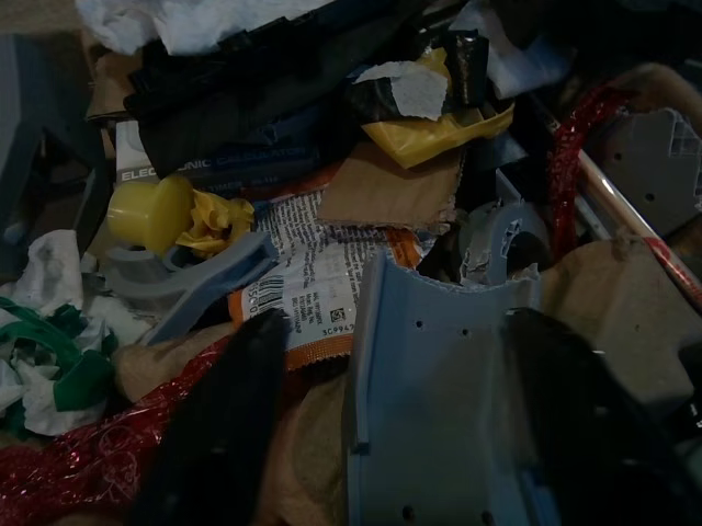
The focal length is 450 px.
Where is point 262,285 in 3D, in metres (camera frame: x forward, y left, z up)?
(0.132, 0.028, -0.008)

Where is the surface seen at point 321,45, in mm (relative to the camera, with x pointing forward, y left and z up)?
(150, 12, 72)

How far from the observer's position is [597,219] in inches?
5.84

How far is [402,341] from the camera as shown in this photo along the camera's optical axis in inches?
4.18

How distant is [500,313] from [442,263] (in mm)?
38

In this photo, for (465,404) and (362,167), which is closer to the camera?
(465,404)

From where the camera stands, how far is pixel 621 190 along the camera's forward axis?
149 millimetres

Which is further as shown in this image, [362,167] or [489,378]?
[362,167]

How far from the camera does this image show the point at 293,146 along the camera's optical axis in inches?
6.26

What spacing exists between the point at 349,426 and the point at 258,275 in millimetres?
60

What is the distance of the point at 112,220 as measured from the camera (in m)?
0.14

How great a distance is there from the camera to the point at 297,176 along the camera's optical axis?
0.532ft

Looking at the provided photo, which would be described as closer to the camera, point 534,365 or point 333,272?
point 534,365

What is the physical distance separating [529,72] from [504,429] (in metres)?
0.11

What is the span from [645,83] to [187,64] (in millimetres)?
155

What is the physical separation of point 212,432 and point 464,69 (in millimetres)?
122

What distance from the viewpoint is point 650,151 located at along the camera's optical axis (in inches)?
5.83

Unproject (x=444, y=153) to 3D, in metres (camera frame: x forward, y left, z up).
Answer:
(0.141, -0.028, 0.033)

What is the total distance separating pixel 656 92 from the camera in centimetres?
14.8

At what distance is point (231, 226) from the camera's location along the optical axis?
0.485ft

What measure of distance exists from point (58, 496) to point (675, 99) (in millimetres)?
206
